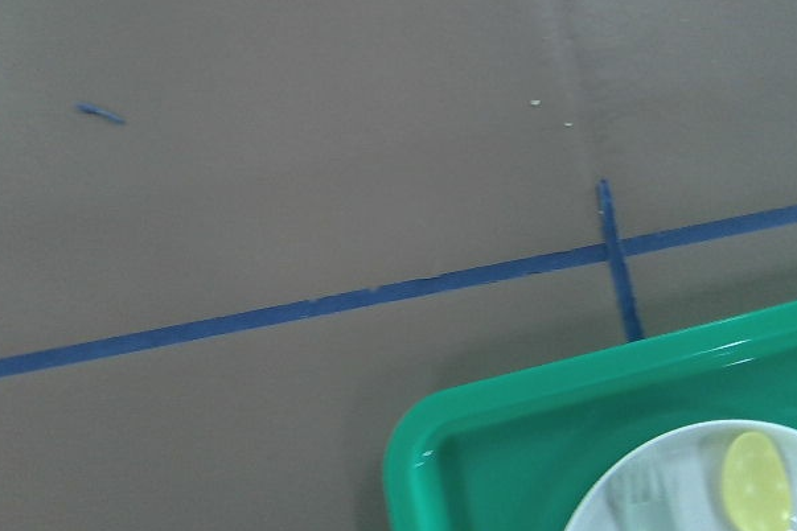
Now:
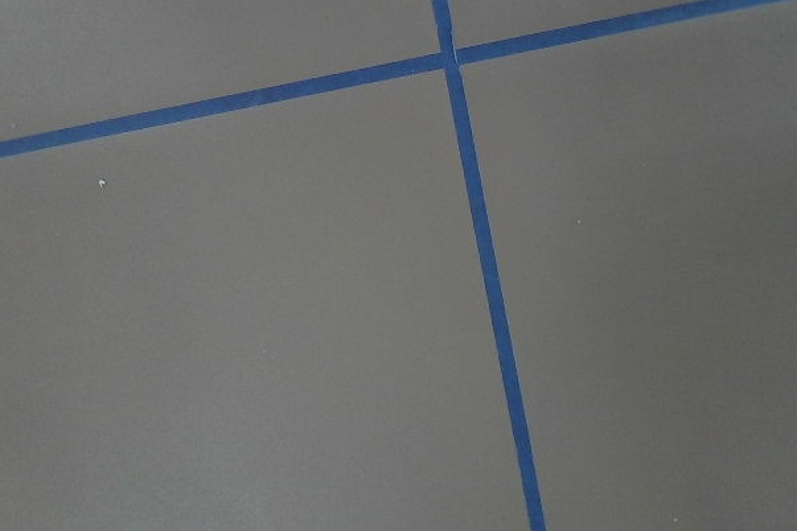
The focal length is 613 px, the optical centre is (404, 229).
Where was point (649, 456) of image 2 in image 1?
out of view
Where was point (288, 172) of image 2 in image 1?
out of view
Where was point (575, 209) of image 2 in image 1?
out of view
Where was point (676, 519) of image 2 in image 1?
out of view
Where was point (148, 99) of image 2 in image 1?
out of view
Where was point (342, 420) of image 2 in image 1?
out of view
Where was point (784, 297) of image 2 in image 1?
out of view
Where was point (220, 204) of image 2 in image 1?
out of view
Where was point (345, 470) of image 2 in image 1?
out of view
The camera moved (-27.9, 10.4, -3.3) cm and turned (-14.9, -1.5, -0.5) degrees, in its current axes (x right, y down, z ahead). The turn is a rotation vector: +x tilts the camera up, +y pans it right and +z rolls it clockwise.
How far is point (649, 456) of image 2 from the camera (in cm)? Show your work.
Match in image 1: out of view, so can't triangulate
Depth by eye ≈ 38.8 cm
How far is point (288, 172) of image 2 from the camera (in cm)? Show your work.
Match in image 1: out of view, so can't triangulate
Depth by eye ≈ 38.3 cm
